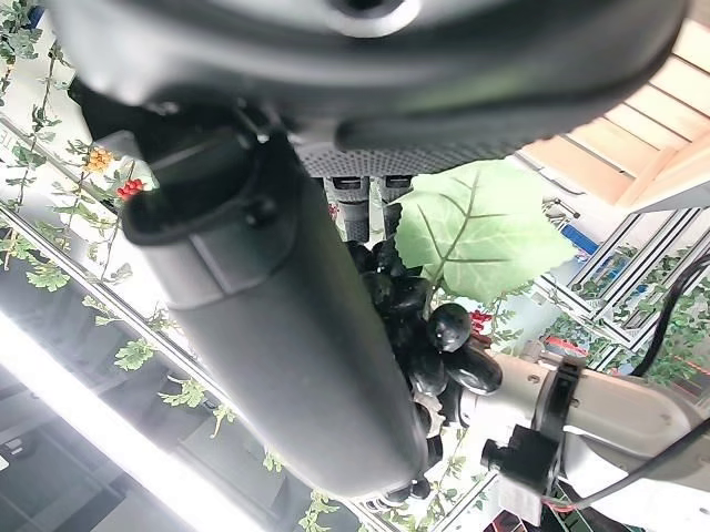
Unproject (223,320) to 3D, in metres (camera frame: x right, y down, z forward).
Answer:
(-0.024, 0.008, 0.063)

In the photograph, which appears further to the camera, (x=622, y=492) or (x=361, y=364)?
(x=622, y=492)

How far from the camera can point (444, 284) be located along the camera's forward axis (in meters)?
0.177

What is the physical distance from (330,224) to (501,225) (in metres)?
0.124

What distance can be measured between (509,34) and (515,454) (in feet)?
0.721

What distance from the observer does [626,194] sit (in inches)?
24.17

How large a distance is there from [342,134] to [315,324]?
0.037 m

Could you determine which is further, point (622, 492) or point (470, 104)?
point (622, 492)

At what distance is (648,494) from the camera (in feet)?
0.587

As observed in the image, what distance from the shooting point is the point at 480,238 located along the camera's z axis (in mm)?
166

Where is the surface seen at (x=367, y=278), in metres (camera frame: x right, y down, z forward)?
(0.008, 0.001, 0.167)

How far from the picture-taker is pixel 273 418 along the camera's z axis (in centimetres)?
7.6

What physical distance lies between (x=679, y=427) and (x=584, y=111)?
0.202 metres

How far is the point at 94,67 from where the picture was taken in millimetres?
49

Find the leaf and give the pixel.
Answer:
(477, 237)

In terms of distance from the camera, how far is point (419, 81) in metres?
0.049

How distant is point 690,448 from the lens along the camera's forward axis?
0.170 m

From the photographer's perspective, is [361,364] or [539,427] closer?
[361,364]
